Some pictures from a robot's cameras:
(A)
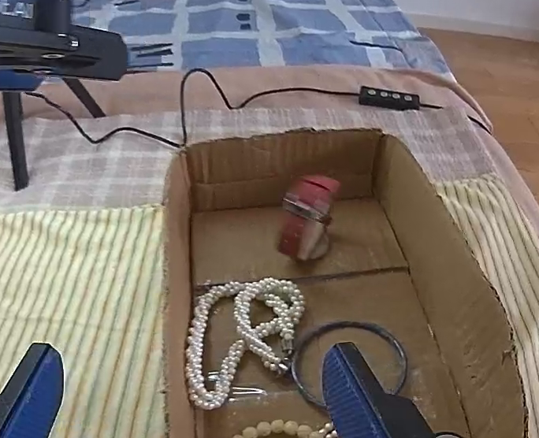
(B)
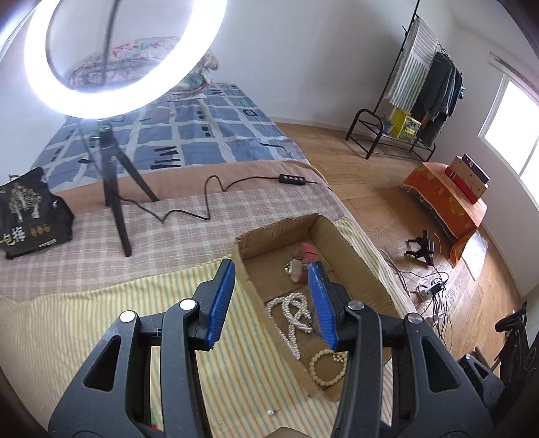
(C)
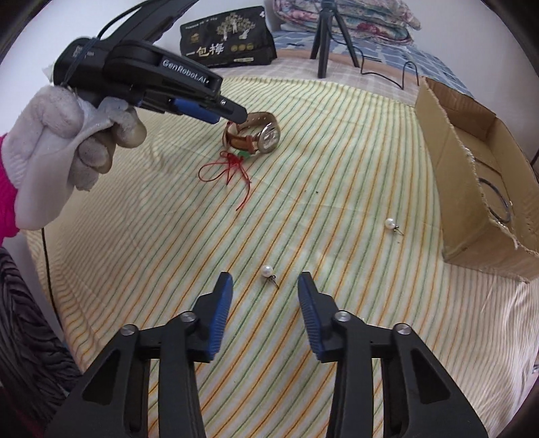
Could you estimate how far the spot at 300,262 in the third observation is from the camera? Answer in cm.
The distance from the camera to the spot at 300,262 in the third observation is 14.0 centimeters.
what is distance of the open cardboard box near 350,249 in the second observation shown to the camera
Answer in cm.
As far as I can tell, the open cardboard box near 350,249 in the second observation shown is 31.6 centimeters from the camera.
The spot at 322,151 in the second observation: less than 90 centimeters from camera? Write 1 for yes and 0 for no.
0
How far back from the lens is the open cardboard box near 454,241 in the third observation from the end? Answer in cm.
The open cardboard box near 454,241 in the third observation from the end lies at roughly 28.4 centimeters from the camera.
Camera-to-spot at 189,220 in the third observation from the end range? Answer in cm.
The depth of the spot at 189,220 in the third observation from the end is 36.7 centimeters.
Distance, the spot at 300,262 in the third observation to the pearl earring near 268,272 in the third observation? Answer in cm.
A string stretched from the spot at 300,262 in the third observation to the pearl earring near 268,272 in the third observation would measure 2.3 centimeters.
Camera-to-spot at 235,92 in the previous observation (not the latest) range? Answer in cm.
Seen from the camera, the spot at 235,92 in the previous observation (not the latest) lies at a depth of 106.4 centimeters.
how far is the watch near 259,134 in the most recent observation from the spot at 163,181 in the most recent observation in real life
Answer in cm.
The spot at 163,181 in the most recent observation and the watch near 259,134 in the most recent observation are 11.3 centimeters apart.
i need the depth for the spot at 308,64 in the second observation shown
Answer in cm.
As far as I can tell, the spot at 308,64 in the second observation shown is 132.4 centimeters from the camera.
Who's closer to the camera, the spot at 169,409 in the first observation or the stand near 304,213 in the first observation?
Comparing how far the spot at 169,409 in the first observation and the stand near 304,213 in the first observation are from the camera, the nearer is the spot at 169,409 in the first observation.
